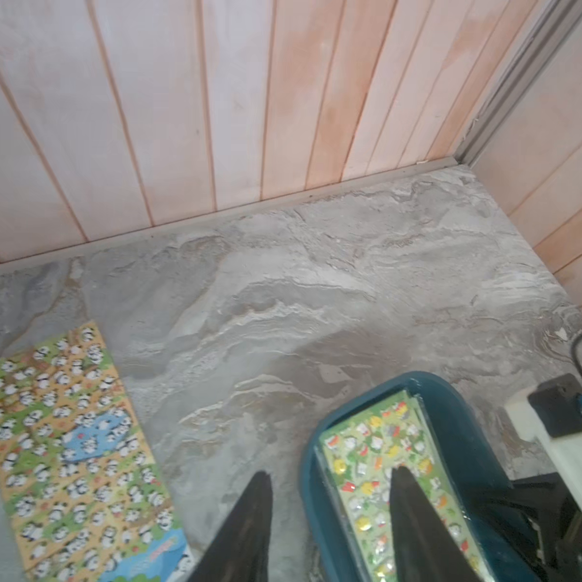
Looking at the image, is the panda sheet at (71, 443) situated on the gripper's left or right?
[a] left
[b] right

[a]

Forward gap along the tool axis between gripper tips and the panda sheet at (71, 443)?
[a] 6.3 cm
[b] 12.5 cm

[b]

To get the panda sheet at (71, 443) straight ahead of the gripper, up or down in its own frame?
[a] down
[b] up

[a]

